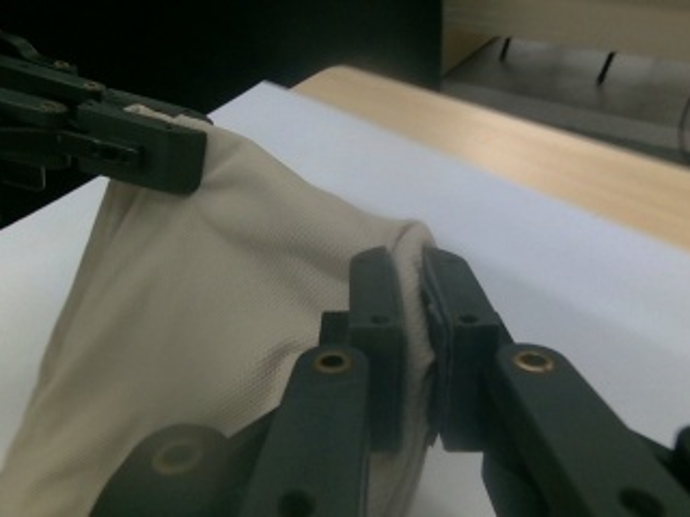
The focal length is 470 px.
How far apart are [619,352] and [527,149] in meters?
0.21

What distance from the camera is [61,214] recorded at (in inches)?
17.16

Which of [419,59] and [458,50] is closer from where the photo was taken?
[419,59]

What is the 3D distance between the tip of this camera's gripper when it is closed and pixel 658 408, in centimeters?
17.2

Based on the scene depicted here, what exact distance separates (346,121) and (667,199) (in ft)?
0.89

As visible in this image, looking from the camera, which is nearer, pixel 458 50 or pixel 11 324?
pixel 11 324

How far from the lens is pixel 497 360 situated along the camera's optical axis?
6.9 centimetres

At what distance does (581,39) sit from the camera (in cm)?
127.8

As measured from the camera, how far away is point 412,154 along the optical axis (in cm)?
38.2

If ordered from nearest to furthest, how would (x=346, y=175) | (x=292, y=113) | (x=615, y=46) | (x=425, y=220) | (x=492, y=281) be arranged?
(x=492, y=281), (x=425, y=220), (x=346, y=175), (x=292, y=113), (x=615, y=46)

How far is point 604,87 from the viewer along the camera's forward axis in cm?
156.4

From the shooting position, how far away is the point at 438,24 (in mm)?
1210

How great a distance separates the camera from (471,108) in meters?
0.45

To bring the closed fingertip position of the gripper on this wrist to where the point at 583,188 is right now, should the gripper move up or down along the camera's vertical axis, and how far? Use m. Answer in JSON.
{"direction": "up", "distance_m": 0.059}

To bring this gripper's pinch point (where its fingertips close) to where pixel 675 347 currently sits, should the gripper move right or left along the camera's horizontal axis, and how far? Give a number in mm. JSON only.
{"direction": "right", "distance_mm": 150}

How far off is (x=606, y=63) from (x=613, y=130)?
16.84 inches

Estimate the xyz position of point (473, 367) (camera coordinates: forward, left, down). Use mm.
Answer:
(76, -21, 18)

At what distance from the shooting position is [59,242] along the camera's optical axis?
0.41 meters

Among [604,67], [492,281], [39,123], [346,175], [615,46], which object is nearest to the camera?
[39,123]

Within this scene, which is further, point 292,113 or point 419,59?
point 419,59

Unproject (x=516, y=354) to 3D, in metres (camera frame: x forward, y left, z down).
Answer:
(0.070, -0.026, 0.015)

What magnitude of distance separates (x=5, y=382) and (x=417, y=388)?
32.6 centimetres

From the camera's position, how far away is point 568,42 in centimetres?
130.8

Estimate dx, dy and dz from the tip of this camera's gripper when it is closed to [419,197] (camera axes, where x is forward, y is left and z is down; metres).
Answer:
(0.230, -0.042, -0.051)

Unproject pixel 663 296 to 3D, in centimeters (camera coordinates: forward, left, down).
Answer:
(24.5, -17.1, 2.0)

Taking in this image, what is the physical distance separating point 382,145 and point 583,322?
0.22 meters

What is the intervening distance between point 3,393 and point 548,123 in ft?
5.17
